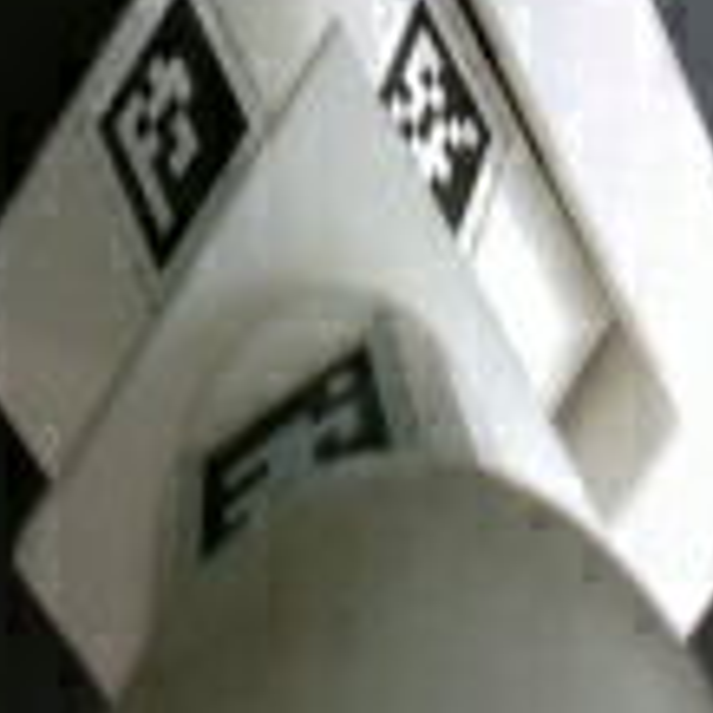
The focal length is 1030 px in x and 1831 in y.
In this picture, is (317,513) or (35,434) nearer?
(317,513)

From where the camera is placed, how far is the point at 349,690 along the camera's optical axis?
0.064 m

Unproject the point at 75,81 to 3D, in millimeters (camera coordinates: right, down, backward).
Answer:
(-50, -27, -182)

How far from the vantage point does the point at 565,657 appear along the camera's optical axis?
66 millimetres

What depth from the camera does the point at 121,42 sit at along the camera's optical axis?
17.4 centimetres

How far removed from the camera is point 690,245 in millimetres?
172

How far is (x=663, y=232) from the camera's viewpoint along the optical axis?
17.1 centimetres

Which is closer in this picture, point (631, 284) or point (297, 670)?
point (297, 670)

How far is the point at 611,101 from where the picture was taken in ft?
0.542

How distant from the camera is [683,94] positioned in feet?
0.546

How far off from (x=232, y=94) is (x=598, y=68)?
0.195 ft

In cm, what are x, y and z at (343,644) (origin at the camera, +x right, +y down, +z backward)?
(-0.1, 1.0, -6.6)

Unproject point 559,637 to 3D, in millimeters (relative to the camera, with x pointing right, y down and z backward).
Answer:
(13, 10, -67)

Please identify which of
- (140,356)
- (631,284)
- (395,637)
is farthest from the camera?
(631,284)

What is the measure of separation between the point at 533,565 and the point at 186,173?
0.357ft

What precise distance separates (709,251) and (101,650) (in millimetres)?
104

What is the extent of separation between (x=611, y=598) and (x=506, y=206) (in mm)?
114

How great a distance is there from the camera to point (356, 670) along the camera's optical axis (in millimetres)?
65

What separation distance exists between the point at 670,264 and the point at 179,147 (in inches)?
3.24

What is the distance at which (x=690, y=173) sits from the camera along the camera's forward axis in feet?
0.555

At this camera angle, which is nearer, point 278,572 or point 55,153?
point 278,572

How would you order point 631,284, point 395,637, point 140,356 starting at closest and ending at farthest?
point 395,637 < point 140,356 < point 631,284

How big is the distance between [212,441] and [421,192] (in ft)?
0.104
